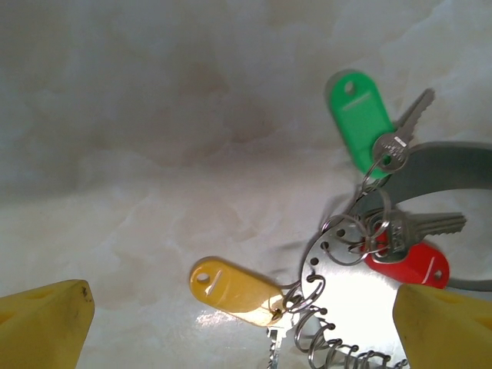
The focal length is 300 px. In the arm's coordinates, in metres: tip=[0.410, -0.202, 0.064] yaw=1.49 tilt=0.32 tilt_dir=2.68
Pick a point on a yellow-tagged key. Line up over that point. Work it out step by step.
Yellow-tagged key: pixel (226, 287)
Going straight down, the gripper lands at: (230, 243)
Error right in the picture ≈ -0.002 m
Error up in the picture ≈ -0.021 m
Picture right, in the arm's axes = (cos(yaw), sin(yaw)) = (cos(1.49), sin(1.49)) = (0.081, 0.997)
Picture up, in the arm's axes = (-sin(yaw), cos(yaw)) = (-0.997, 0.081)
Move = error right × picture right + error up × picture up = -0.002 × (0.081, 0.997) + (-0.021) × (-0.997, 0.081) = (0.021, -0.004) m
New position = tip + move = (0.410, -0.202) + (0.021, -0.004) = (0.431, -0.206) m
Length of the move = √(0.021² + (-0.004)²) = 0.021 m
Lined up before the move (within 0.02 m)? 0.021 ≥ 0.02, so no
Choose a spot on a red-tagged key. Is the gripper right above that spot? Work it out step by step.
Red-tagged key: pixel (426, 267)
Going straight down, the gripper lands at: (230, 243)
Error right in the picture ≈ 0.095 m
Error up in the picture ≈ -0.012 m
Picture right, in the arm's axes = (cos(yaw), sin(yaw)) = (cos(1.49), sin(1.49)) = (0.081, 0.997)
Picture up, in the arm's axes = (-sin(yaw), cos(yaw)) = (-0.997, 0.081)
Move = error right × picture right + error up × picture up = 0.095 × (0.081, 0.997) + (-0.012) × (-0.997, 0.081) = (0.020, 0.094) m
New position = tip + move = (0.410, -0.202) + (0.020, 0.094) = (0.430, -0.108) m
Length of the move = √(0.020² + 0.094²) = 0.096 m
Lined up (within 0.02 m)? 0.096 ≥ 0.02, so no
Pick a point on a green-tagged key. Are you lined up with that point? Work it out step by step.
Green-tagged key: pixel (356, 105)
Going straight down, the gripper lands at: (230, 243)
Error right in the picture ≈ 0.054 m
Error up in the picture ≈ 0.064 m
Picture right, in the arm's axes = (cos(yaw), sin(yaw)) = (cos(1.49), sin(1.49)) = (0.081, 0.997)
Picture up, in the arm's axes = (-sin(yaw), cos(yaw)) = (-0.997, 0.081)
Move = error right × picture right + error up × picture up = 0.054 × (0.081, 0.997) + 0.064 × (-0.997, 0.081) = (-0.059, 0.059) m
New position = tip + move = (0.410, -0.202) + (-0.059, 0.059) = (0.351, -0.143) m
Length of the move = √((-0.059)² + 0.059²) = 0.083 m
Lined up (within 0.02 m)? 0.083 ≥ 0.02, so no
